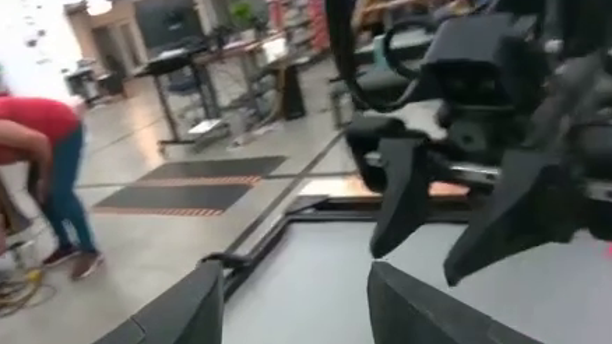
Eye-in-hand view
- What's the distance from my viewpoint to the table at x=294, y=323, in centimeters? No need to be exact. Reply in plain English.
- The table at x=294, y=323 sits 50 centimeters from the camera.
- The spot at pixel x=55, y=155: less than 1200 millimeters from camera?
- No.
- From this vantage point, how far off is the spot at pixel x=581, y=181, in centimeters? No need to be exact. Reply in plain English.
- The estimated depth of the spot at pixel x=581, y=181 from the camera is 24 centimeters.
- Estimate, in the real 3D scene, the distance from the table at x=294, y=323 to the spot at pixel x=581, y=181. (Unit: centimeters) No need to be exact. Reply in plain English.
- The Euclidean distance from the table at x=294, y=323 to the spot at pixel x=581, y=181 measures 34 centimeters.
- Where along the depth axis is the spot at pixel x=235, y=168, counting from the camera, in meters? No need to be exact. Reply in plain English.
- Relative to the camera, the spot at pixel x=235, y=168 sits at a depth of 3.67 meters.
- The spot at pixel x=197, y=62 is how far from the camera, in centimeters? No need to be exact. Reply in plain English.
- In camera coordinates, the spot at pixel x=197, y=62 has a depth of 442 centimeters.
